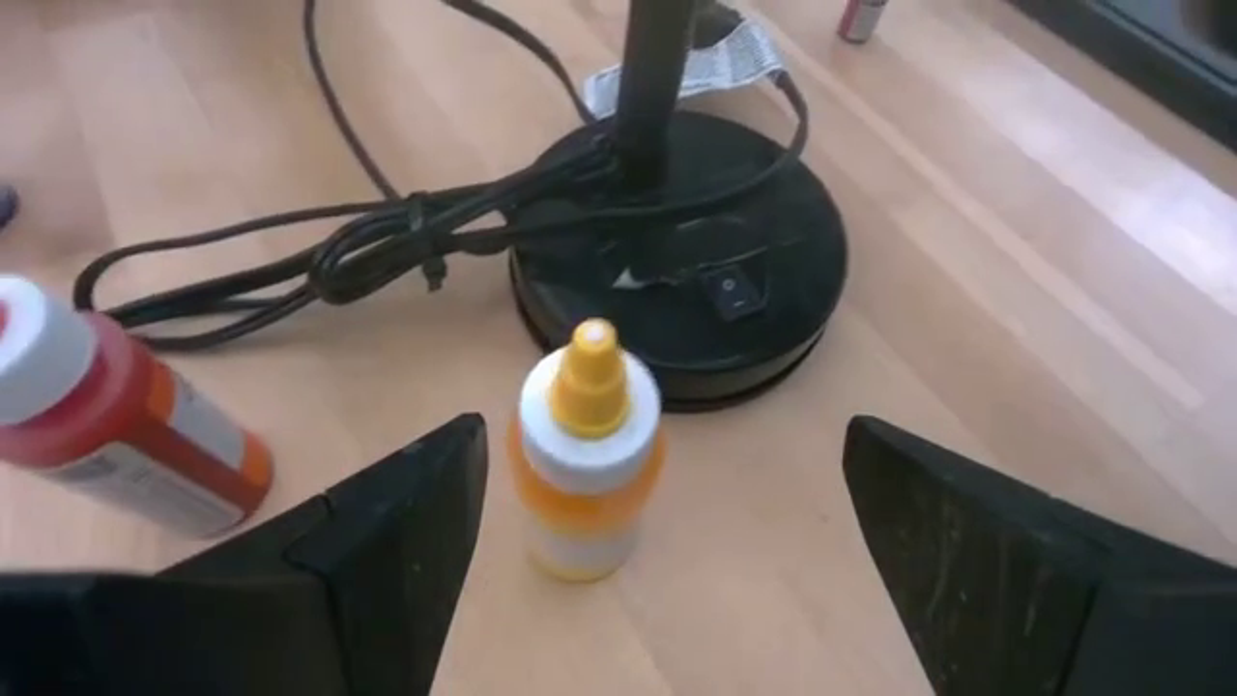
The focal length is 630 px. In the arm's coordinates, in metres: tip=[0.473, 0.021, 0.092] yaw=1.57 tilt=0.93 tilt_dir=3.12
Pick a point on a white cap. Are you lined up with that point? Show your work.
White cap: at (49, 341)
Where the gripper would land if it went straight down: (642, 583)
Gap right in the image ≈ -0.121 m
Gap up in the image ≈ 0.023 m
Image right, in the arm's axes = (cos(yaw), sin(yaw)) = (cos(1.57), sin(1.57)) = (0.001, 1.000)
Image up, in the arm's axes = (-sin(yaw), cos(yaw)) = (-1.000, 0.001)
Move = gap right × image right + gap up × image up = -0.121 × (0.001, 1.000) + 0.023 × (-1.000, 0.001) = (-0.023, -0.121) m
Target = tip + move = (0.473, 0.021) + (-0.023, -0.121) = (0.450, -0.100) m
Length of the move = √((-0.023)² + (-0.121)²) = 0.123 m
Lined up (within 0.02 m)? 0.123 ≥ 0.02, so no
